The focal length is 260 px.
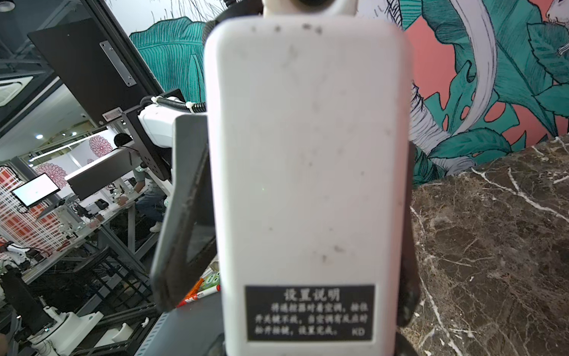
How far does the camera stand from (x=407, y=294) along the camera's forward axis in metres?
0.072

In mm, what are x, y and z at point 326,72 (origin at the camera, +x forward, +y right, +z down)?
(61, 10, -23)

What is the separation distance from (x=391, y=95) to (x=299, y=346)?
0.068m

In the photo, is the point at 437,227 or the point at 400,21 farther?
the point at 400,21

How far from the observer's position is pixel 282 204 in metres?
0.066

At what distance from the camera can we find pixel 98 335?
2.671ft

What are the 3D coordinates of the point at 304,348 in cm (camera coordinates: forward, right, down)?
(7.1, 0.6, 4.7)

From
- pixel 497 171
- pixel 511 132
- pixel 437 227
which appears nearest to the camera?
pixel 437 227

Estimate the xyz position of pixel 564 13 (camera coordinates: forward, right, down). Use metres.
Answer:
(0.469, 0.536, -0.295)

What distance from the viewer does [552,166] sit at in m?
0.439

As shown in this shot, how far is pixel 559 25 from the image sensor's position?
0.477 m

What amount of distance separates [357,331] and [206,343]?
22.40 inches

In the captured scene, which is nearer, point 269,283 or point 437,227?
point 269,283

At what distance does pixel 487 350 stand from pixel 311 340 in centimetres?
34.0

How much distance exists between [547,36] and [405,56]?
696 millimetres

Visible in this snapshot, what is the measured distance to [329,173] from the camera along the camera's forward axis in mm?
64

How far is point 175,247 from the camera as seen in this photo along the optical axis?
0.260 feet

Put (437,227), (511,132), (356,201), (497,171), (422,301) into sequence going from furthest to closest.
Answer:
(511,132)
(497,171)
(437,227)
(422,301)
(356,201)

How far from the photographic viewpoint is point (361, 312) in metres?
0.068

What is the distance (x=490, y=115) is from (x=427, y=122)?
0.453 feet

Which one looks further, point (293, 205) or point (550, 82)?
point (550, 82)

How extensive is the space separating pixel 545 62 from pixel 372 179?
0.716 metres

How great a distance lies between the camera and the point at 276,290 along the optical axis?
7.0 centimetres
